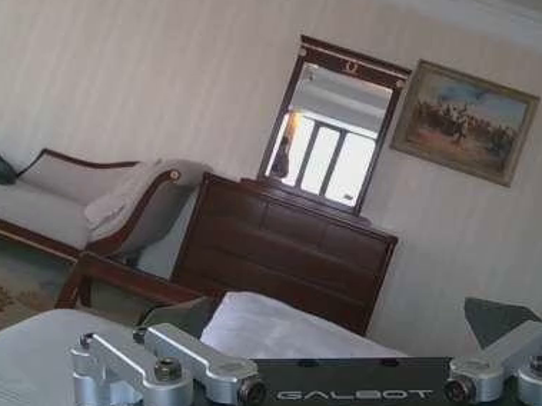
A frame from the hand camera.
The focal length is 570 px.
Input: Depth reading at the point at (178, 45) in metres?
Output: about 3.7 metres
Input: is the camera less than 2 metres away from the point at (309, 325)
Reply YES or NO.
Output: YES
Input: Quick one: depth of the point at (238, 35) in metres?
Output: about 3.7 metres
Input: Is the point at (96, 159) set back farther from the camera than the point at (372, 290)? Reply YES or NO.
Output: YES
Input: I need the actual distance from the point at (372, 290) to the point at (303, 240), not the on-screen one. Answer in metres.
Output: about 0.5 metres
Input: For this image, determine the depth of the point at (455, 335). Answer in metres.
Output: about 3.5 metres
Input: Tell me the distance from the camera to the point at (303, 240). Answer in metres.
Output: about 3.2 metres
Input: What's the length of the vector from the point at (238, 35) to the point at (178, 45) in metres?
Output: about 0.4 metres
